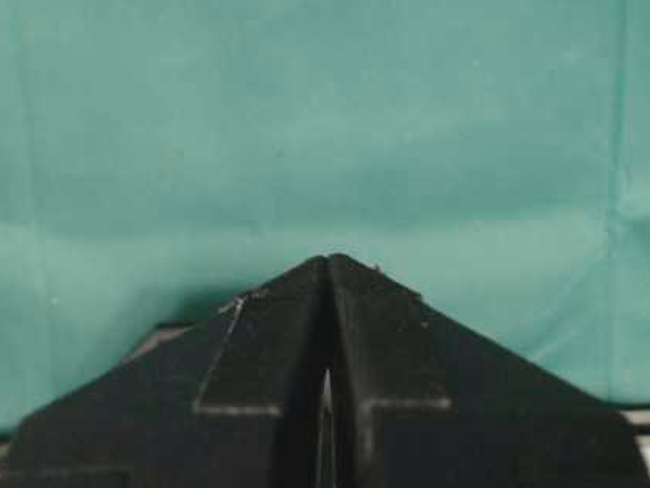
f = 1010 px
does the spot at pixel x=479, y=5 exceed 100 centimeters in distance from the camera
no
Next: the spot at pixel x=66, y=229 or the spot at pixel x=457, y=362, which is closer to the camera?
spot at pixel x=457, y=362
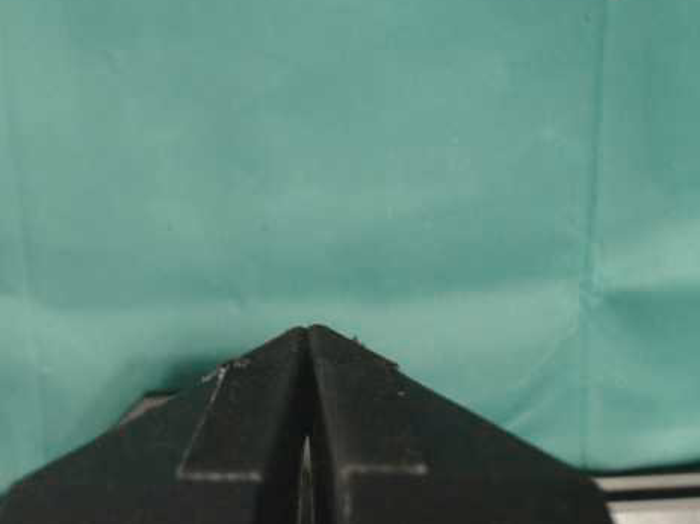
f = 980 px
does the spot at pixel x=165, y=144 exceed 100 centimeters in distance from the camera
no
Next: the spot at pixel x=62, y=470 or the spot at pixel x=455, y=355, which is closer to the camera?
spot at pixel x=62, y=470
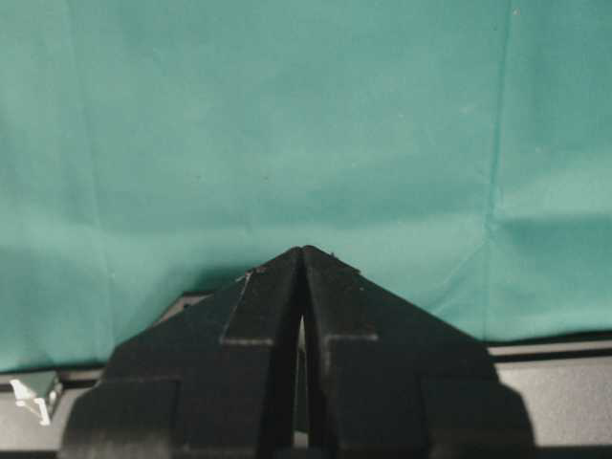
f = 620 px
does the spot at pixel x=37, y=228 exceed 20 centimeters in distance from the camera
yes
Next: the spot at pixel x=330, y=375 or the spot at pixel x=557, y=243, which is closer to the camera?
spot at pixel x=330, y=375
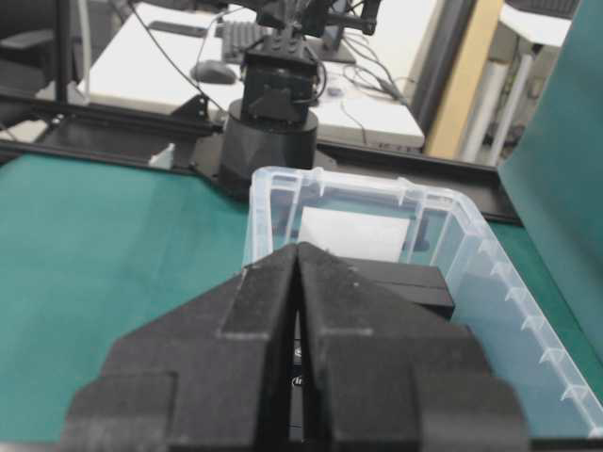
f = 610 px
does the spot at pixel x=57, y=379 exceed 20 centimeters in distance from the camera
yes
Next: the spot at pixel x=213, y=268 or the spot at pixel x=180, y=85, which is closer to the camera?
spot at pixel x=213, y=268
